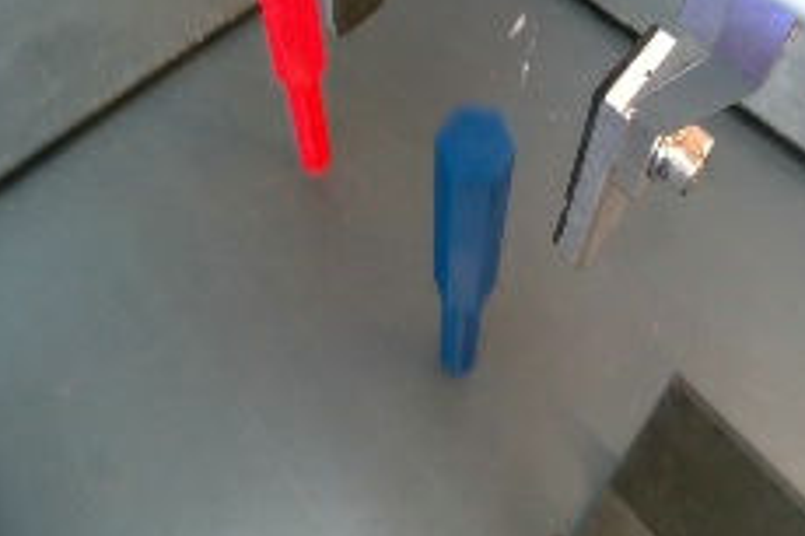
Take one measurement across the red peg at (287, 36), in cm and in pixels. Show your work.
True size ~ 2.1 cm
Opposite edges: (267, 40), (319, 32)
Size in pixels = sqrt((319 - 267)**2 + (40 - 32)**2) = 53 px
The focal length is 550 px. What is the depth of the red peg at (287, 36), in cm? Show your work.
Depth = focal length * true size / size in pixels = 550 * 2.1 / 53 = 21.8 cm
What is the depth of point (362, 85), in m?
0.31
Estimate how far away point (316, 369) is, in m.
0.23
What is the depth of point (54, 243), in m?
0.26
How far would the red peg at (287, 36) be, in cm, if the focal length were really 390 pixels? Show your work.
Depth = focal length * true size / size in pixels = 390 * 2.1 / 53 = 15.5 cm
